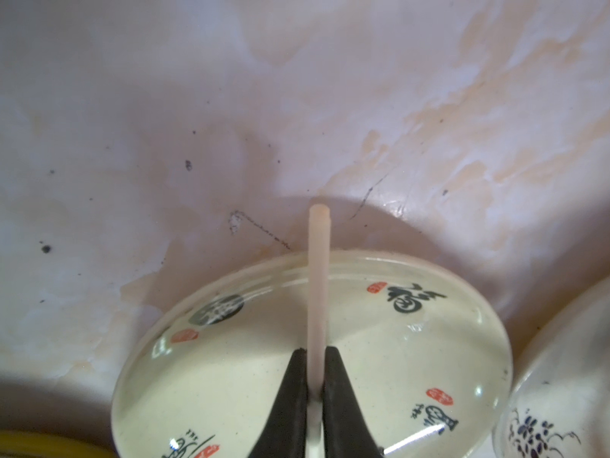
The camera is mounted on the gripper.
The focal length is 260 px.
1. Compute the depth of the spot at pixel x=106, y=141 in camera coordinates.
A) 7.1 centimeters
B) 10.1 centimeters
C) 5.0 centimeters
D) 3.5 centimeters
A) 7.1 centimeters
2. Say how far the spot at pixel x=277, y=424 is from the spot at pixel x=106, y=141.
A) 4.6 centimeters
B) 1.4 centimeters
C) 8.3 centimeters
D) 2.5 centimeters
C) 8.3 centimeters
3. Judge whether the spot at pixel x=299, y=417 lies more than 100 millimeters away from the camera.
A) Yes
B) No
B) No
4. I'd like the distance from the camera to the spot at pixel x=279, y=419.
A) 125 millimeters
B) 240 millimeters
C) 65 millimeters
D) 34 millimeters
C) 65 millimeters
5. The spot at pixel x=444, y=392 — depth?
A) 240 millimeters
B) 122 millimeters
B) 122 millimeters
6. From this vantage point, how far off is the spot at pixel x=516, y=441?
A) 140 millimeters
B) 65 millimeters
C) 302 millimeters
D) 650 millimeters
A) 140 millimeters
